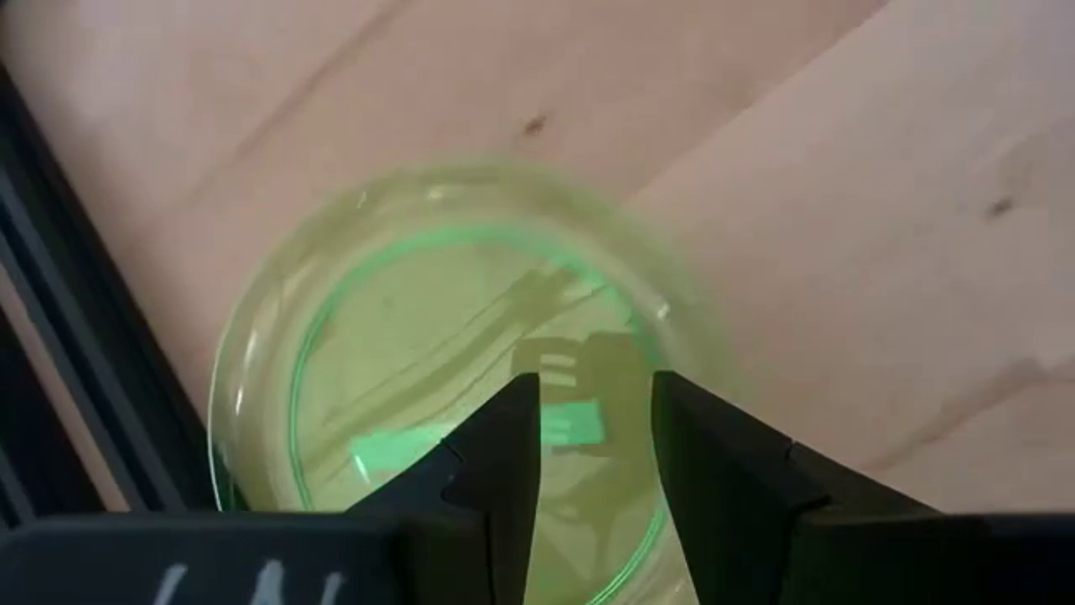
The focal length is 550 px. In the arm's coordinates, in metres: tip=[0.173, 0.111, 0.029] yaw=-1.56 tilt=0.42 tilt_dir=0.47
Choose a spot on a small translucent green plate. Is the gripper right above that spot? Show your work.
Small translucent green plate: pixel (452, 370)
Going straight down, the gripper lands at: (609, 380)
Error right in the picture ≈ -0.047 m
Error up in the picture ≈ 0.003 m
Picture right, in the arm's axes = (cos(yaw), sin(yaw)) = (cos(-1.56), sin(-1.56)) = (0.011, -1.000)
Picture up, in the arm's axes = (-sin(yaw), cos(yaw)) = (1.000, 0.011)
Move = error right × picture right + error up × picture up = -0.047 × (0.011, -1.000) + 0.003 × (1.000, 0.011) = (0.002, 0.047) m
New position = tip + move = (0.173, 0.111) + (0.002, 0.047) = (0.175, 0.158) m
Length of the move = √(0.002² + 0.047²) = 0.047 m
Lined up (within 0.02 m)? 0.047 ≥ 0.02, so no
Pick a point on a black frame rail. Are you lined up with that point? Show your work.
Black frame rail: pixel (104, 373)
Going straight down, the gripper lands at: (609, 380)
Error right in the picture ≈ -0.164 m
Error up in the picture ≈ 0.000 m
Picture right, in the arm's axes = (cos(yaw), sin(yaw)) = (cos(-1.56), sin(-1.56)) = (0.011, -1.000)
Picture up, in the arm's axes = (-sin(yaw), cos(yaw)) = (1.000, 0.011)
Move = error right × picture right + error up × picture up = -0.164 × (0.011, -1.000) + 0.000 × (1.000, 0.011) = (-0.002, 0.164) m
New position = tip + move = (0.173, 0.111) + (-0.002, 0.164) = (0.171, 0.275) m
Length of the move = √((-0.002)² + 0.164²) = 0.164 m
Lined up (within 0.02 m)? 0.164 ≥ 0.02, so no
